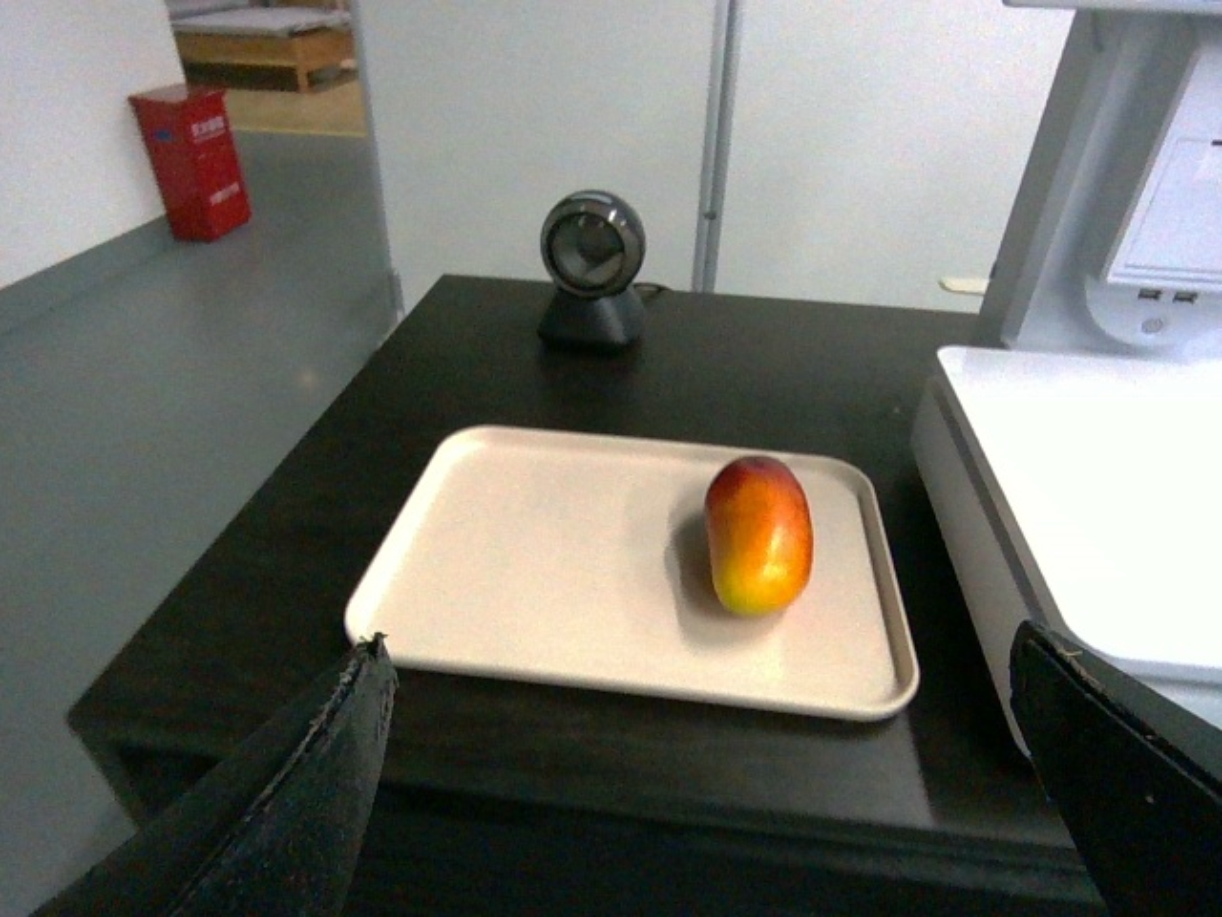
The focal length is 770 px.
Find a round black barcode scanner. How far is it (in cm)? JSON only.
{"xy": [592, 239], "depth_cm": 65.2}
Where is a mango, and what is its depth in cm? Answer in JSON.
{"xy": [757, 514], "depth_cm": 41.9}
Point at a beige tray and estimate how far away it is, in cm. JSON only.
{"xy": [545, 554], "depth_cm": 46.7}
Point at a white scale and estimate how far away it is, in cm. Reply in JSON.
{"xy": [1093, 268], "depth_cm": 54.0}
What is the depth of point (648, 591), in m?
0.445
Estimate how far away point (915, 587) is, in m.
0.454
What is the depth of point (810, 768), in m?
0.358
